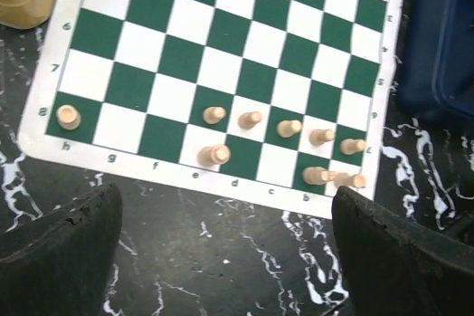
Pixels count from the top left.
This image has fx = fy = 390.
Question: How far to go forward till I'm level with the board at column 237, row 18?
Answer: 24.6 cm.

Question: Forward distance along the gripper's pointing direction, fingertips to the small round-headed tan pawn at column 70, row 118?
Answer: 12.3 cm.

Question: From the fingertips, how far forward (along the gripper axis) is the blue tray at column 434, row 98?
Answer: 19.4 cm.

